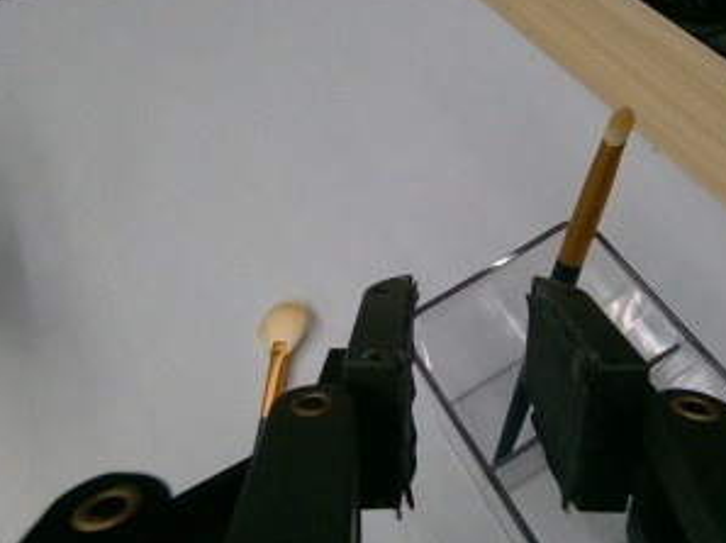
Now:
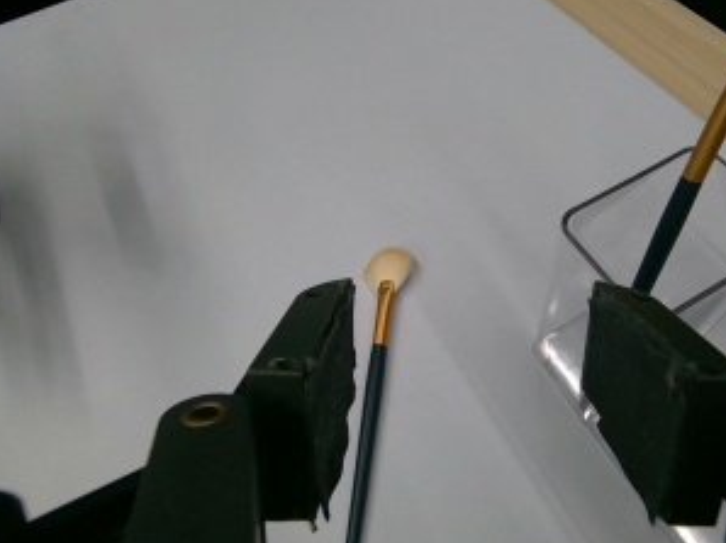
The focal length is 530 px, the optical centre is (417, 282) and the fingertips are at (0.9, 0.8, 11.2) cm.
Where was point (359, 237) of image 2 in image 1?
[252, 303]
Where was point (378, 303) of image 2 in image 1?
[270, 367]
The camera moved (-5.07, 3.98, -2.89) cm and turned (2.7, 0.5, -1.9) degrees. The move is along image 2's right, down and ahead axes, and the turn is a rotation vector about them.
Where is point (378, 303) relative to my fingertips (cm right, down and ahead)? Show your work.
In image 1: (270, 367)
Lens distortion: small
Corrected for the turn = (270, 367) rotated by (-2.7, -0.5, 1.9) degrees = (261, 388)
Disparity in x = 261 - 378 = -117 px
Pixels from centre = 261 - 417 = -156 px
Depth = (focal length * move right - pixels from centre * move ahead) / disparity = (530 * (-5.07) - (-156) * (-2.89)) / (-117) = (-2687.1 - 450.84) / (-117) = -3137.94 / (-117) = 26.8 cm
Right of the camera = (x - centre x) * depth / focal length = (378 - 417) * 26.8 / 530 = -2.0 cm
Down from the camera = (y - centre y) * depth / focal length = (303 - 282) * 26.8 / 530 = 1.1 cm
From the fingertips = (right, down, depth) - fingertips = (-2.0, 1.1, 26.8) - (0.9, 0.8, 11.2) = (-2.9, 0.3, 15.6) cm
If I closed now, would that point be between the fingertips? no
